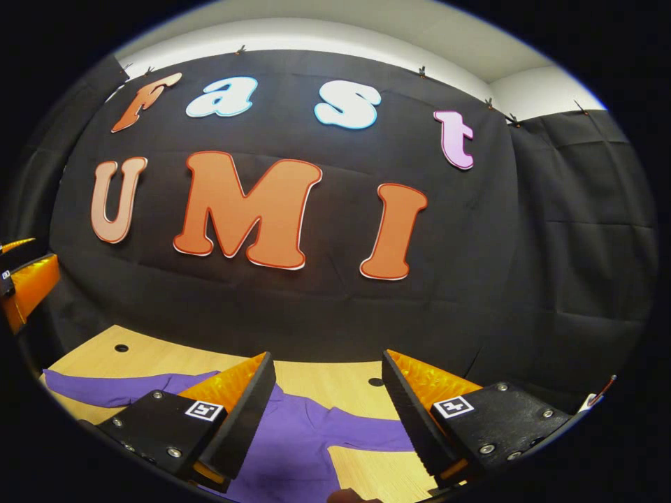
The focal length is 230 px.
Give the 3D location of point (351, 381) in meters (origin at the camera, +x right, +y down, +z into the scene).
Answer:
(0.057, 0.459, 0.596)

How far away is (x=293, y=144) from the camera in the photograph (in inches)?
19.69

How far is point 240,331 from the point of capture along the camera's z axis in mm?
597

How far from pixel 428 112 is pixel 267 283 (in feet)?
2.63

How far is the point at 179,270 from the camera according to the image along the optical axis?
50.7 cm

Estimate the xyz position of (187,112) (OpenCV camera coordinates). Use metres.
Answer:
(-0.420, -0.470, 0.423)

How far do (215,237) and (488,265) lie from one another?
2.925 feet

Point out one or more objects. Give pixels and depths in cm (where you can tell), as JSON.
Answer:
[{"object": "garment", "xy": [294, 446]}, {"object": "counter", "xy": [337, 385], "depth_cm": 56.2}]

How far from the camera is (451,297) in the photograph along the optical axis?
2.263 ft

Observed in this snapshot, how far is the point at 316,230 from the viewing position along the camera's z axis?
0.55 meters

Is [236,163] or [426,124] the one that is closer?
[236,163]

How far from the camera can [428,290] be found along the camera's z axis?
2.192ft

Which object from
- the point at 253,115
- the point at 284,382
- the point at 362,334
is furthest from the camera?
the point at 362,334

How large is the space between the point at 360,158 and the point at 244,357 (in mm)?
775

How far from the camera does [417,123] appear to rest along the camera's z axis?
568 mm

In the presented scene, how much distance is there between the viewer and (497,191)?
671mm

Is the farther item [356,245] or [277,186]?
[356,245]

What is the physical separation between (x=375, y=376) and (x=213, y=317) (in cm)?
56.1
